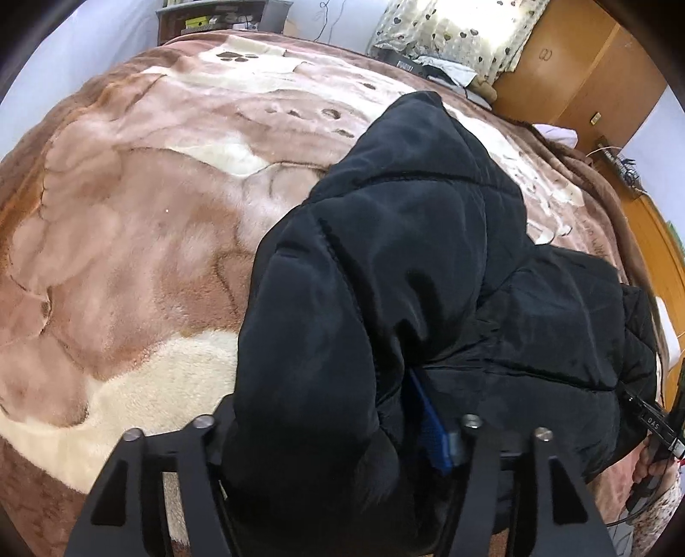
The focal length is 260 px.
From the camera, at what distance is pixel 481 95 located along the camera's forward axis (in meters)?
1.090

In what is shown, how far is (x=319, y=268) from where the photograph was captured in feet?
0.265

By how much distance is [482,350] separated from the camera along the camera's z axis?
12.6cm

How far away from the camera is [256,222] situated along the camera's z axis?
22.3 centimetres

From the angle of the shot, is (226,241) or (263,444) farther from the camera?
(226,241)

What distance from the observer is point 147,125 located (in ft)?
0.698

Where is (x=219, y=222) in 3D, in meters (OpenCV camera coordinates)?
(-0.106, -0.068, 0.208)

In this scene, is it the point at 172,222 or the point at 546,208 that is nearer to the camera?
the point at 172,222

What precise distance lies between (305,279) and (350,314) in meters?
0.018

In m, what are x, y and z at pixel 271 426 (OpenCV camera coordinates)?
(-0.019, 0.035, 0.064)

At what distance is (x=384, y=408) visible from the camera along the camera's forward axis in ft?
0.312

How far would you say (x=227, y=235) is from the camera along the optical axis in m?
0.207

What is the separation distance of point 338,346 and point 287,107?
1.334 ft

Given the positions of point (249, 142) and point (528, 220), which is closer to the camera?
point (249, 142)

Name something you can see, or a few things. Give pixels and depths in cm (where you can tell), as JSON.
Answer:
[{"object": "black quilted puffer jacket", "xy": [407, 266], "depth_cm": 9.0}, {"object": "orange-brown wooden wardrobe", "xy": [591, 64]}, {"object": "plush brown-and-cream fleece blanket", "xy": [129, 223], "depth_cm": 17.1}]

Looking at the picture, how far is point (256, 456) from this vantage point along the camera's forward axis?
6.2 cm

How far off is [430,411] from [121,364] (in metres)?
0.192

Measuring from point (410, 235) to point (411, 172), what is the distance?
32 mm
